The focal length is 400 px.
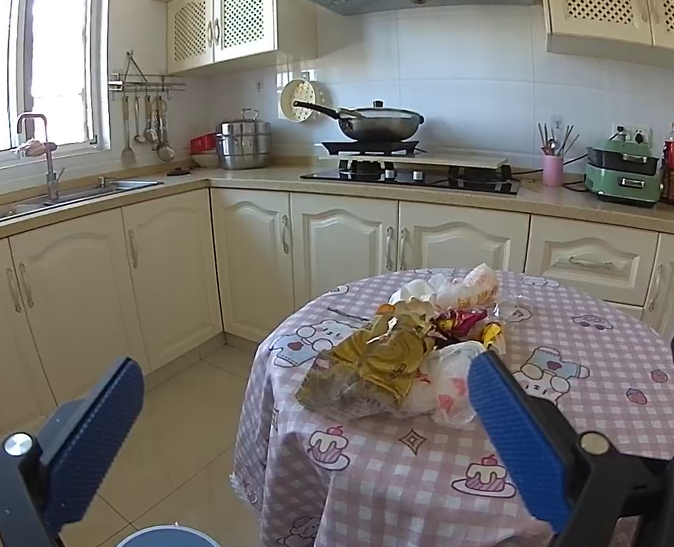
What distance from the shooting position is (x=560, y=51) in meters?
1.224

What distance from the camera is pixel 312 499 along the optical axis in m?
0.406

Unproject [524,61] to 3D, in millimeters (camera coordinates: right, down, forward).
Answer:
(778, -835, 1346)

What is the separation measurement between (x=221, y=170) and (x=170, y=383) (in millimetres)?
1010

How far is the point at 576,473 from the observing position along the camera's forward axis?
0.070 metres

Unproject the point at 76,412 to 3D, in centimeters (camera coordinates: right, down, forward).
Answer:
(-6.2, 3.5, 7.9)

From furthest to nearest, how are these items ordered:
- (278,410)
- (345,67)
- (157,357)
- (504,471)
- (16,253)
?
(345,67) → (157,357) → (16,253) → (278,410) → (504,471)

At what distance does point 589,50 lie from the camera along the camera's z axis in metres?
1.115

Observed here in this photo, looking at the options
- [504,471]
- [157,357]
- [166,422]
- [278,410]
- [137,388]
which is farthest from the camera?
[157,357]

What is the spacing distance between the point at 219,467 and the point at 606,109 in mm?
1897

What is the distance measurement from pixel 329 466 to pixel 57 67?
209.6 cm

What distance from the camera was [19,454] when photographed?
0.193 ft

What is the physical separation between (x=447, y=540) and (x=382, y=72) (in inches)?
70.10

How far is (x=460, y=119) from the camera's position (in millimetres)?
1556

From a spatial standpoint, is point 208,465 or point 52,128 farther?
point 52,128

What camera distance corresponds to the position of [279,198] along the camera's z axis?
1.430m

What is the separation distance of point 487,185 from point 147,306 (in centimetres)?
128.7

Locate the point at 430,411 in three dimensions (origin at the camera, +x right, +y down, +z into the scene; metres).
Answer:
(0.089, 0.131, 0.360)

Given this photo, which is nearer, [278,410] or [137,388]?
[137,388]

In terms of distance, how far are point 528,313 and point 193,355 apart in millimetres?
1458

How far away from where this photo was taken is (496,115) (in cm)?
147.8

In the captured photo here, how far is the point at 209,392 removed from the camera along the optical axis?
4.916 ft

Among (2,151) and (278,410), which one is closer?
(278,410)
